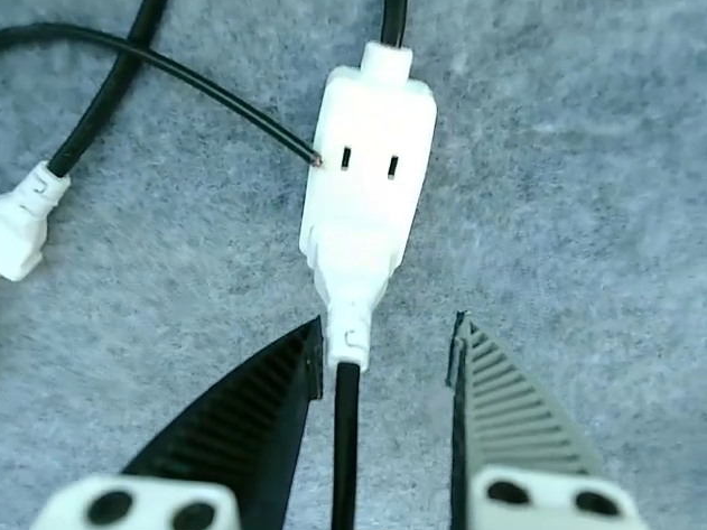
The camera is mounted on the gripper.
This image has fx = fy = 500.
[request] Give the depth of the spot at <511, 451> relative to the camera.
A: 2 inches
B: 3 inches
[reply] B: 3 inches
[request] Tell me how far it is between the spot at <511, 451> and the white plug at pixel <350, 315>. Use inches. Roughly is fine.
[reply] 2 inches
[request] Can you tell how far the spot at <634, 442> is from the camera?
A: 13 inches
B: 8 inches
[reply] B: 8 inches
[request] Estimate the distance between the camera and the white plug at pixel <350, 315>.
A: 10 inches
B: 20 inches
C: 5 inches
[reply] C: 5 inches
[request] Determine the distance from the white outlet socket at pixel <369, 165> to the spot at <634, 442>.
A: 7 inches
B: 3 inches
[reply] A: 7 inches
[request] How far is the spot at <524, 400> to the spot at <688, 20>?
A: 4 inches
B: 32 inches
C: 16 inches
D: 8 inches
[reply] A: 4 inches
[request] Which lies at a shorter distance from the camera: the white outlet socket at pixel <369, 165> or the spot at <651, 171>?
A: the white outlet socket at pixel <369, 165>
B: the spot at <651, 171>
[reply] A: the white outlet socket at pixel <369, 165>
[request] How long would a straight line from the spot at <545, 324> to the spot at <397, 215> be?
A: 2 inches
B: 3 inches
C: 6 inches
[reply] B: 3 inches
